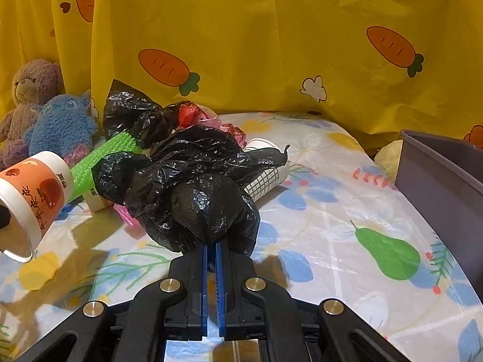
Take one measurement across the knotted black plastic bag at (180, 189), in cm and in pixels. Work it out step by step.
Actual span ≈ 7.4 cm
Edge pixels: (162, 245), (202, 127)
Span in the image = √((202 - 162)² + (245 - 127)²) = 125 px
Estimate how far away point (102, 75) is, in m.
0.492
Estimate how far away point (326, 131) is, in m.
0.444
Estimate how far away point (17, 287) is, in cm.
20.2
